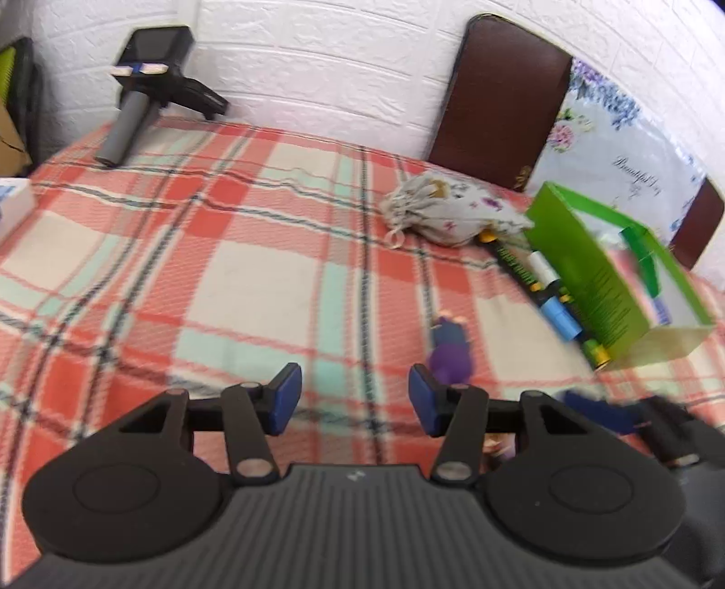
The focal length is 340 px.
sensor-to-point x=569, y=171 distance: 45.9 cm
point x=91, y=215 distance to camera: 22.9 cm
point x=398, y=480 depth estimate: 5.7 cm
farther from camera (point x=232, y=171 vs point x=330, y=308): point x=232, y=171
point x=544, y=101 range from camera: 38.6 cm
lens-to-point x=601, y=109 distance: 37.5 cm
